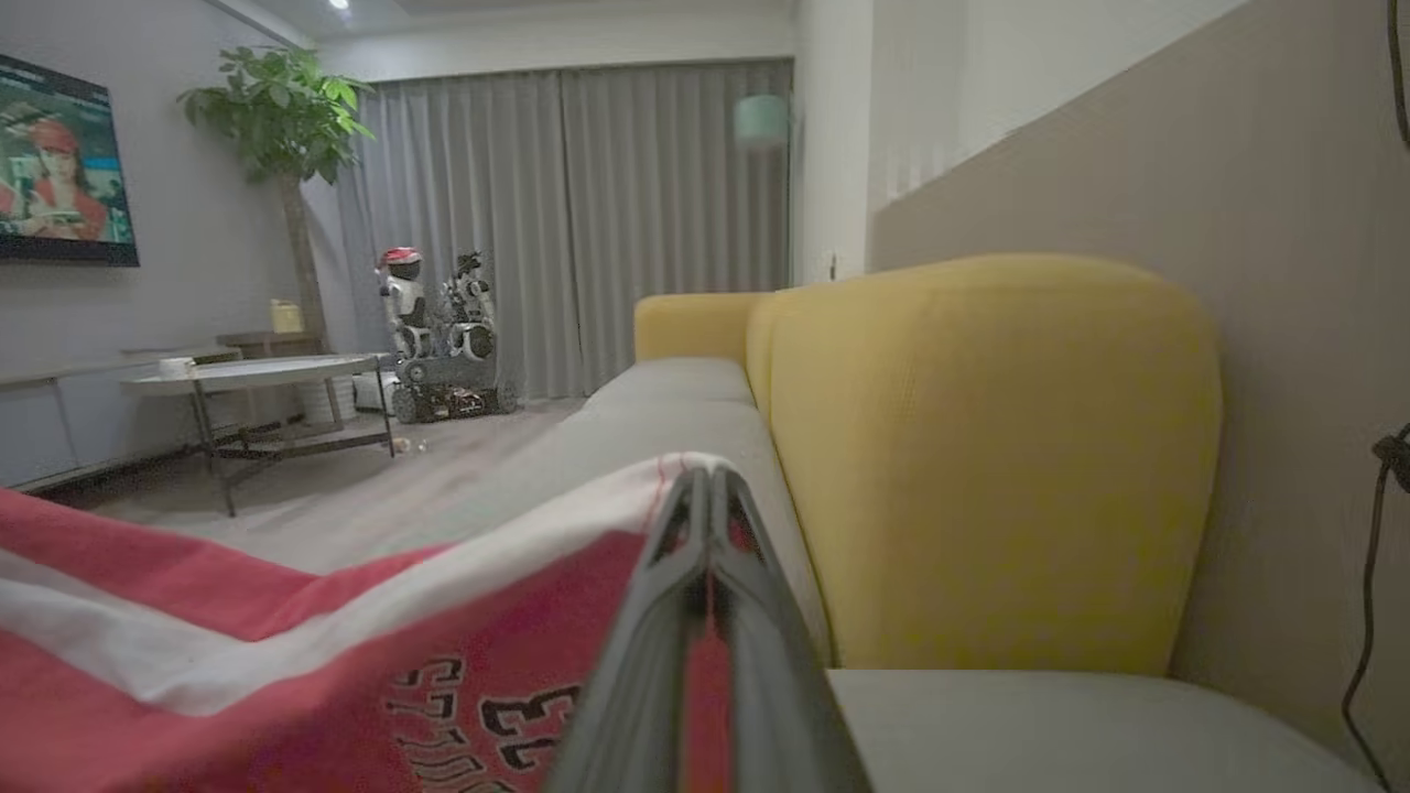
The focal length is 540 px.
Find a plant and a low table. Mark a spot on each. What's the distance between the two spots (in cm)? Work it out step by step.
Plant: at (277, 110), depth ≈ 259.0 cm
Low table: at (255, 376), depth ≈ 176.5 cm
Gap in the image plane ≈ 155.1 cm
Depth gap = 259.0 − 176.5 = 82.5 cm
Total distance = √(gap in the image plane² + depth gap²) = √(155.1² + 82.5²) = 175.7 cm
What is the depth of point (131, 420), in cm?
190.7
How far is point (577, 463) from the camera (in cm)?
95.5
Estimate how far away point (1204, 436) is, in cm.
43.8
